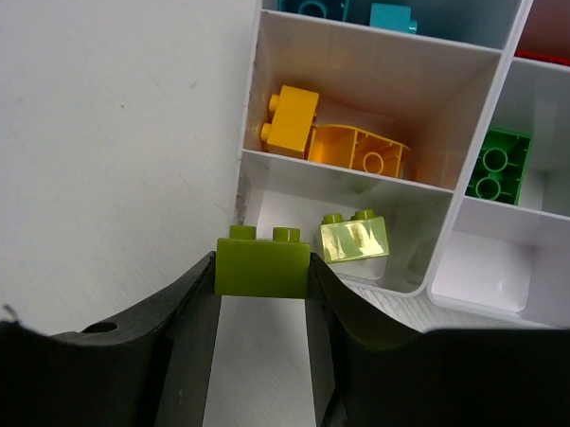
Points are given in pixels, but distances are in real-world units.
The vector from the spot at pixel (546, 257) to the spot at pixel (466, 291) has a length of 0.050 metres.
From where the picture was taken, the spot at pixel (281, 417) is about 0.235 metres away.
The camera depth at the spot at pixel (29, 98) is 0.261 metres.
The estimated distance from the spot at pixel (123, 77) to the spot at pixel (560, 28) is 0.259 metres.
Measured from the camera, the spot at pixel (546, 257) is 0.224 metres away.
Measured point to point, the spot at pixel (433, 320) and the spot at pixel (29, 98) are 0.318 metres apart.
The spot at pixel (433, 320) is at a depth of 0.240 metres.
